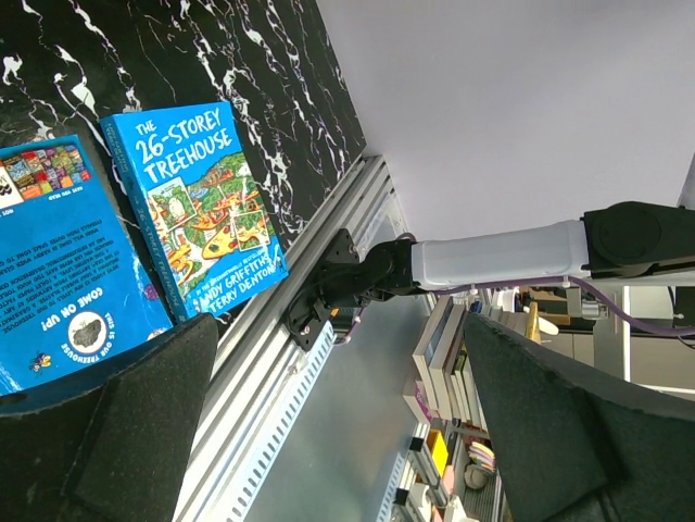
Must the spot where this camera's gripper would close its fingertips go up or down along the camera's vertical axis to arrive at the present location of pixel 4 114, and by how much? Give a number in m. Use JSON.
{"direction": "up", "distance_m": 0.123}

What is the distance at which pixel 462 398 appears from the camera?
2.735 ft

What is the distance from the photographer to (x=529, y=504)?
3.87 inches

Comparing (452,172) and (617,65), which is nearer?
(617,65)

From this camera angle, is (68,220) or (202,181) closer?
(68,220)

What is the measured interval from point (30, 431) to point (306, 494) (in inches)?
23.04

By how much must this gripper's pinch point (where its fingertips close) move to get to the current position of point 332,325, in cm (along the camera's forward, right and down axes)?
(49.2, -2.3, 7.2)

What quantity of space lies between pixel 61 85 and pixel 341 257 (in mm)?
407

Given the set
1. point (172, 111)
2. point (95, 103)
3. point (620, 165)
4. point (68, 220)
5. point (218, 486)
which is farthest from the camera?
point (620, 165)

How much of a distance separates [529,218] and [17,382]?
0.774m

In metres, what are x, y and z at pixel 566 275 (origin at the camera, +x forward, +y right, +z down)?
(0.446, 0.230, 0.011)

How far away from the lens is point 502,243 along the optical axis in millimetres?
473

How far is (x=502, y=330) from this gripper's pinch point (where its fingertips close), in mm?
54

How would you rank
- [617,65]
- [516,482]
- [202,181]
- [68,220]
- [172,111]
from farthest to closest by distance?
1. [617,65]
2. [202,181]
3. [172,111]
4. [68,220]
5. [516,482]

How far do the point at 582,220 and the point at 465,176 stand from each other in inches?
14.34

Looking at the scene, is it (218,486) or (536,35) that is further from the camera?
(536,35)

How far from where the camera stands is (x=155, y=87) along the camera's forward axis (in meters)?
0.392

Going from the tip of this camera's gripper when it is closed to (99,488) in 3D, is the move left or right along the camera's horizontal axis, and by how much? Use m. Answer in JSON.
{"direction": "left", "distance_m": 0.044}

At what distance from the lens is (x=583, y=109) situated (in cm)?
63.2

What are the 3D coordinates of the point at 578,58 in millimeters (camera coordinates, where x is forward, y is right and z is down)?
(590, 323, -291)

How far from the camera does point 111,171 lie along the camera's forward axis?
353 millimetres

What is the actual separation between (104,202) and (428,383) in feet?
2.267

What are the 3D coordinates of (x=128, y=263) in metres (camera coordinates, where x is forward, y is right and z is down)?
(0.331, -0.173, -0.001)

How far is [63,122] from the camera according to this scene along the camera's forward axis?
1.056 feet

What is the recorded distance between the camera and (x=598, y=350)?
102.9 cm

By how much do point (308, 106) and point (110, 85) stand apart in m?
0.298

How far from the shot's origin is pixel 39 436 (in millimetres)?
61
